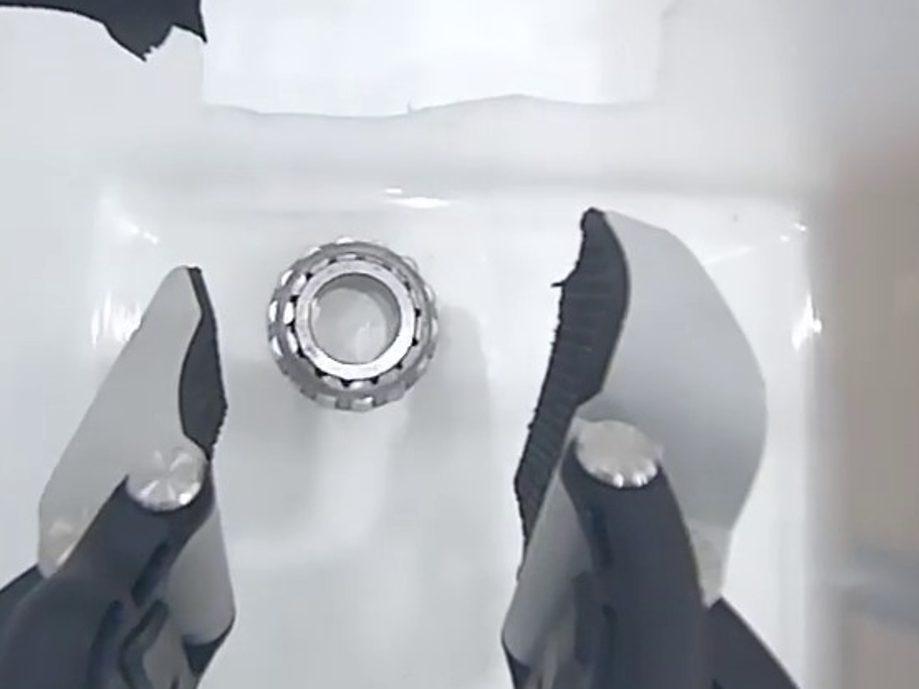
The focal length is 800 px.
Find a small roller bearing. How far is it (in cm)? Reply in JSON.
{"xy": [355, 330], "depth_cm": 17.6}
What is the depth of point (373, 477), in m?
0.177
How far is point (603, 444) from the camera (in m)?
0.084
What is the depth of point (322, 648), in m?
0.172
